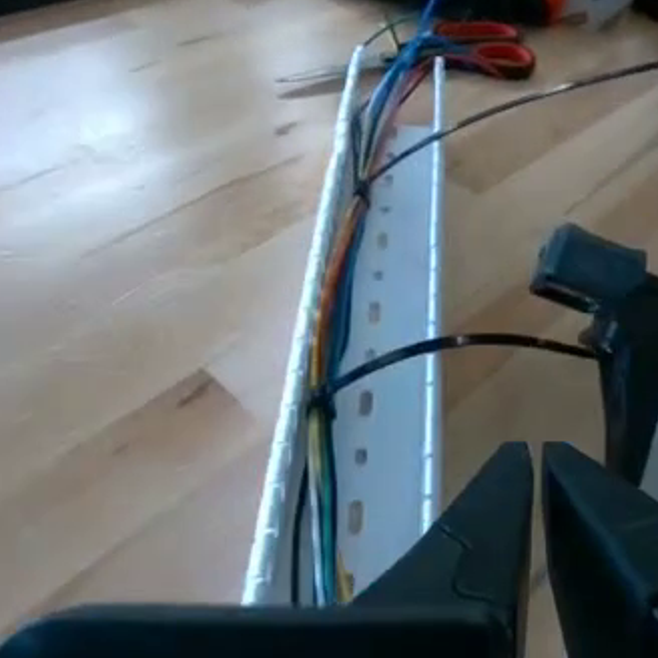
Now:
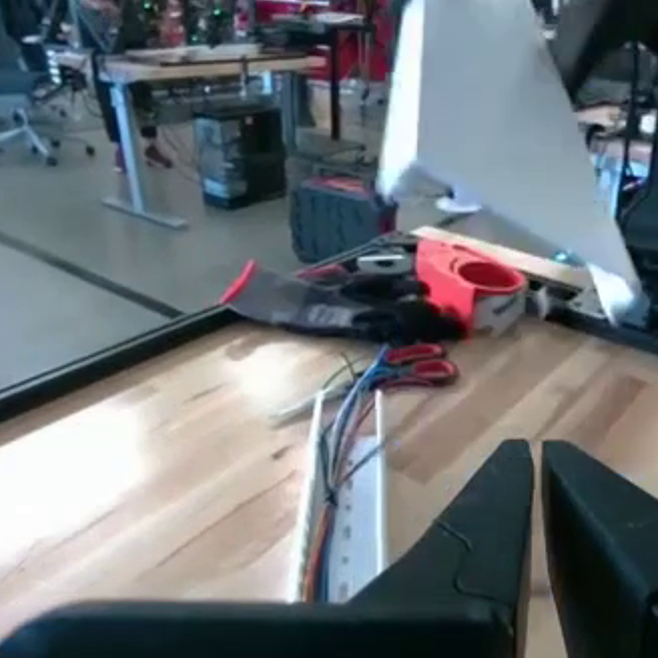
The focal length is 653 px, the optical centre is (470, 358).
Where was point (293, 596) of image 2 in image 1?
[292, 305]
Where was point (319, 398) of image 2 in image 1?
[354, 64]
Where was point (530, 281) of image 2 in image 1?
out of view
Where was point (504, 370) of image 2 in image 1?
[596, 73]
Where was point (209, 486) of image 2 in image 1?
[195, 153]
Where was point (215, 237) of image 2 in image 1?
out of view
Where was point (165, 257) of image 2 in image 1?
out of view
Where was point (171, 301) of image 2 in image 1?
out of view
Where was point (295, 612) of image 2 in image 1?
on the gripper
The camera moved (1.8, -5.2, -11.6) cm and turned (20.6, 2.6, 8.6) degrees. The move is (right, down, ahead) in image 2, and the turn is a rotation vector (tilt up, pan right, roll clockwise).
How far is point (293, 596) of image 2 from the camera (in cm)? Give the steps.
In image 1: (292, 305)
Lens distortion: small
Without the rotation = (292, 305) rotated by (-20.6, -2.6, -8.6) degrees = (263, 577)
Parallax in x = 263 − 293 = -30 px
Pixels from centre = 263 − 470 = -207 px
Depth = (focal length × move right − pixels from centre × move ahead) / parallax = (653 × 1.8 − (-207) × (-11.6)) / (-30) = (1175.4 − 2401.2) / (-30) = -1225.8 / (-30) = 40.9 cm
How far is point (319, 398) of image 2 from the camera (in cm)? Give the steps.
In image 1: (354, 64)
Lens distortion: small
Without the rotation = (354, 64) rotated by (-20.6, -2.6, -8.6) degrees = (311, 335)
Parallax in y = 335 − 398 = -63 px
Pixels from centre = 335 − 358 = -23 px
Depth = (focal length × move down − pixels from centre × move ahead) / parallax = (653 × (-5.2) − (-23) × (-11.6)) / (-63) = (-3395.6 − 266.8) / (-63) = -3662.4 / (-63) = 58.1 cm
